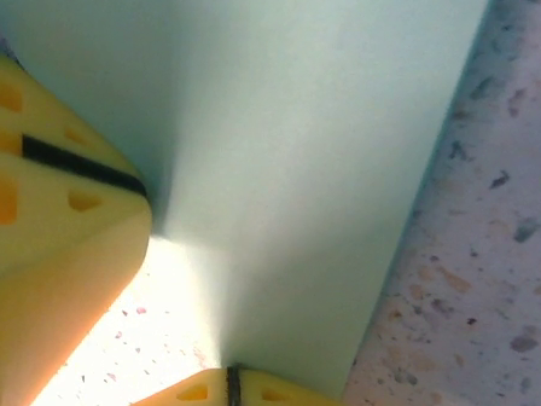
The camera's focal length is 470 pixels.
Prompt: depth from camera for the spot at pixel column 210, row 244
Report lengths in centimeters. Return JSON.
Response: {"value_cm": 8.1}

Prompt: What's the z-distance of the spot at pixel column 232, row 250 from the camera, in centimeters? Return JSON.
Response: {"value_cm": 7.9}

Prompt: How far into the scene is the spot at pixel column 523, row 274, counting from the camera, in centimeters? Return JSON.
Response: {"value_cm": 6.3}

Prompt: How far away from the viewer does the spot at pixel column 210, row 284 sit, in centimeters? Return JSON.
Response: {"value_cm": 8.4}

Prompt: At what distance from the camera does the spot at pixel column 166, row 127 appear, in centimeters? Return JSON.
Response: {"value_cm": 7.5}

